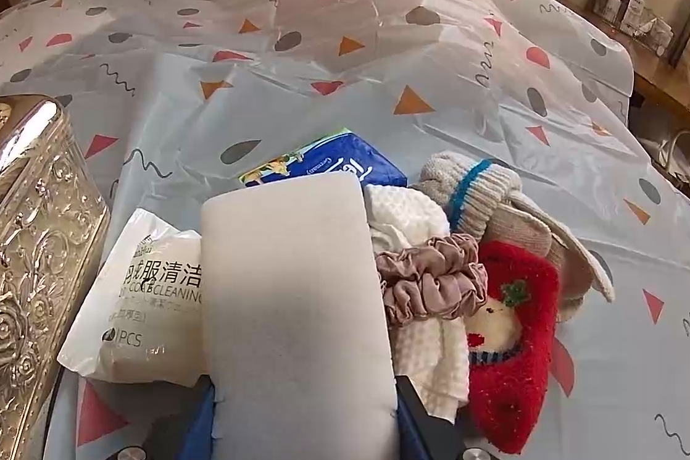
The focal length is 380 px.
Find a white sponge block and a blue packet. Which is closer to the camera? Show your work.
White sponge block: pixel (292, 303), depth ≈ 11.3 cm
Blue packet: pixel (343, 150), depth ≈ 19.9 cm
Compare the depths: 11.3 < 19.9
Closer to the camera: white sponge block
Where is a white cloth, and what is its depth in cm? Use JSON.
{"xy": [429, 351], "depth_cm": 14.6}
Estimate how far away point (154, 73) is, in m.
0.26
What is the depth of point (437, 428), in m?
0.09
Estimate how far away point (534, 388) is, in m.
0.12
